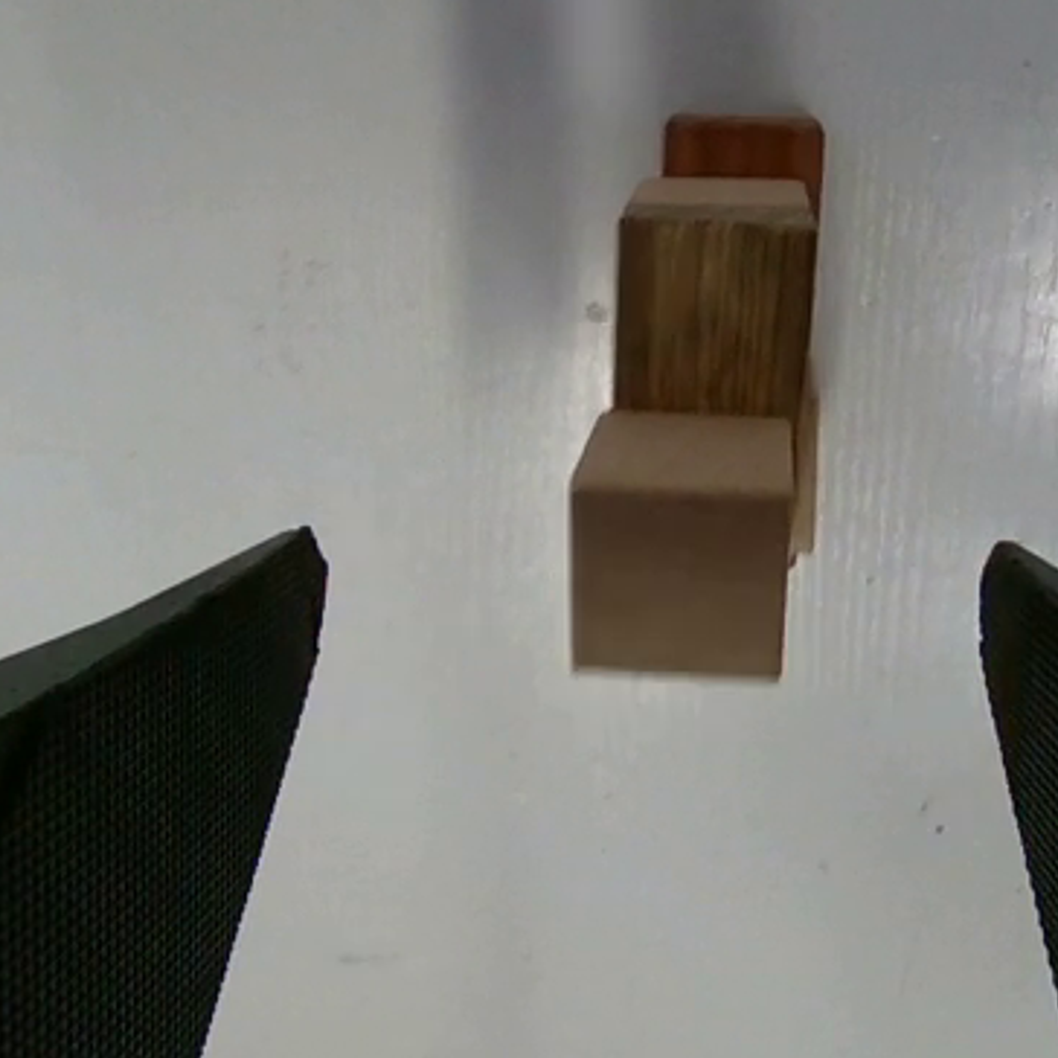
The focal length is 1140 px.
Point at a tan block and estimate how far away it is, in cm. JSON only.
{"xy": [684, 547], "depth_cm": 15.3}
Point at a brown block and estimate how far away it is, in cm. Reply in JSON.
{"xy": [716, 292], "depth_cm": 17.2}
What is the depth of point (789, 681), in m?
0.26
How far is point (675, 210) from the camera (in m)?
0.17
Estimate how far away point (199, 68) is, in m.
0.22
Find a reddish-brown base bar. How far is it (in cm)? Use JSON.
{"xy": [745, 149], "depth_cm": 20.7}
